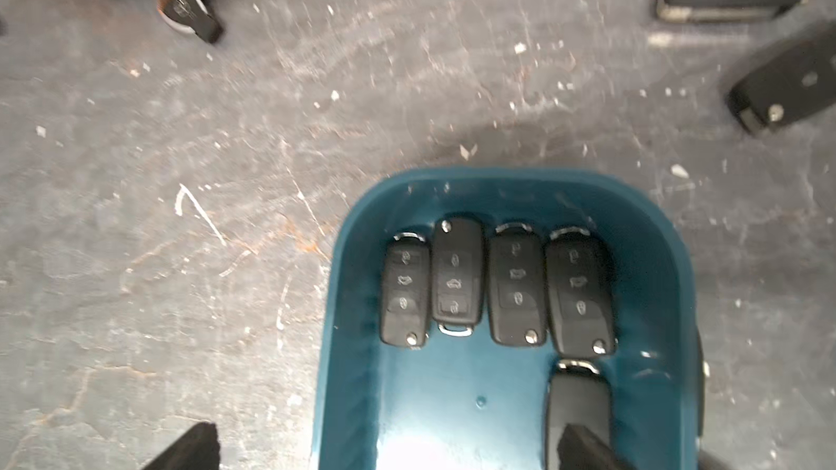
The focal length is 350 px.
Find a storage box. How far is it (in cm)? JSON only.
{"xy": [339, 303], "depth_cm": 19.5}
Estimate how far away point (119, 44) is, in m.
0.348
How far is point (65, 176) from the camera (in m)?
0.351
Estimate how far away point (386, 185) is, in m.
0.188
